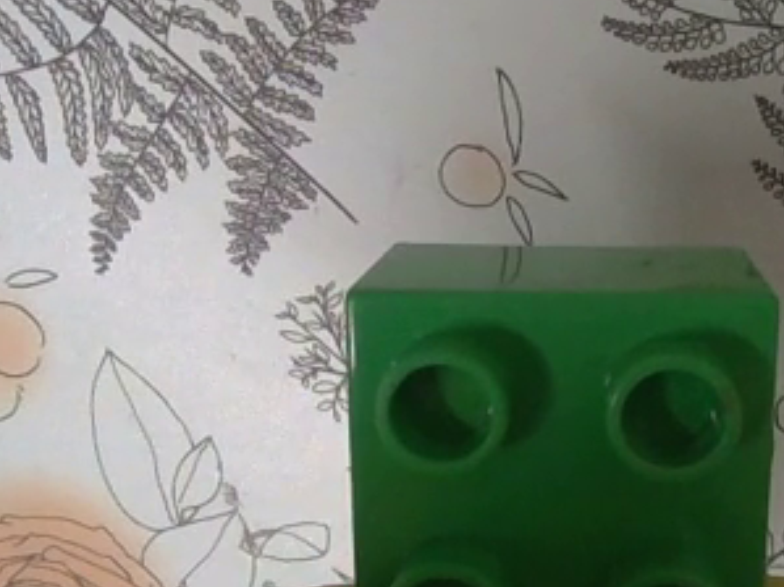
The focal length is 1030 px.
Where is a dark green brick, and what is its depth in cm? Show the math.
Position in the image: (559, 514)
Opposite edges: (355, 563), (764, 563)
Span in the image = 764 - 355 = 409 px
Actual span ≈ 3.3 cm
Distance from the camera = focal length * actual span / span in the image = 1030 * 3.3 / 409 = 8.3 cm
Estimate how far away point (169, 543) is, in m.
0.14
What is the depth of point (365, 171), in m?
0.13
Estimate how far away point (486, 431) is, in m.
0.08
